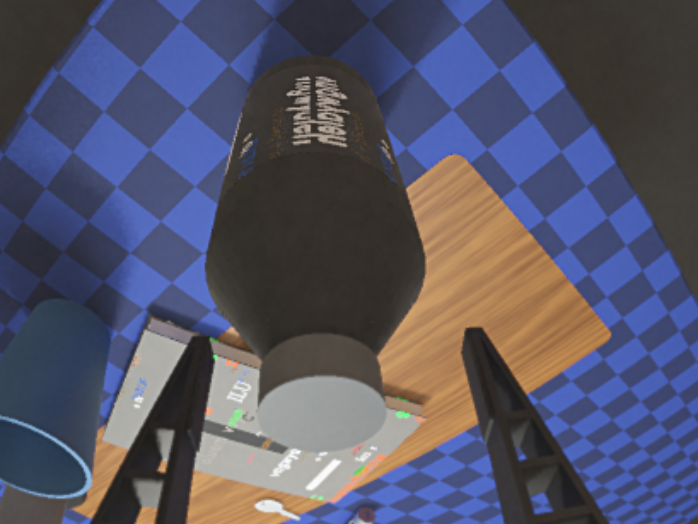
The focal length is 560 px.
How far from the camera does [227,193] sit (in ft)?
0.54

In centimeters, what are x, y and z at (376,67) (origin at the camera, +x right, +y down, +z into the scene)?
(1.3, -9.0, 24.6)

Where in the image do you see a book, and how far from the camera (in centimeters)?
(238, 425), 37.9 centimeters

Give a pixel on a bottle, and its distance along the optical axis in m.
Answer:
[314,251], 0.139 m

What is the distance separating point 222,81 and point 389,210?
135mm

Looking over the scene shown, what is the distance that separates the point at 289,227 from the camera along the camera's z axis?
14.2 cm

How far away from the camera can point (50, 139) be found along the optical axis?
25.3cm

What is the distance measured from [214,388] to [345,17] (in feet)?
0.80

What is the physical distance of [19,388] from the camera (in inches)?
9.78

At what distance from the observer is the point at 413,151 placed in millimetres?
274

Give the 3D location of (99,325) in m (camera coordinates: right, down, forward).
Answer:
(-0.156, 0.042, 0.325)

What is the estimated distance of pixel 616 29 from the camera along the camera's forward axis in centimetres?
108.4

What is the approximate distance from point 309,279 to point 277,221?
0.061 ft

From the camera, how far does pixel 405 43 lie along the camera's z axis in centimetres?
24.0

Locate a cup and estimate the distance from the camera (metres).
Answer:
(43,400), 0.251 metres

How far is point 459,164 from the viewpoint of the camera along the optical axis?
0.28 metres

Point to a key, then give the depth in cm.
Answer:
[273, 507], 47.8 cm

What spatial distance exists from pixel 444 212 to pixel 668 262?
0.17m
